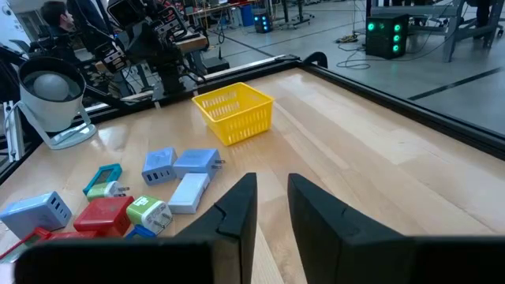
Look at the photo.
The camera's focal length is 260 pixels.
The light blue cube at (41, 211) lies roughly 354 mm from the fingertips.
The left/right gap between the gripper fingers and the light blue block at (199, 161) measures 84 mm left.
To line the gripper up with the red plastic block at (102, 218), it should move 185 mm left and 132 mm down.
The gripper's remaining advance to be level with the red plastic block at (102, 218) is 150 mm.
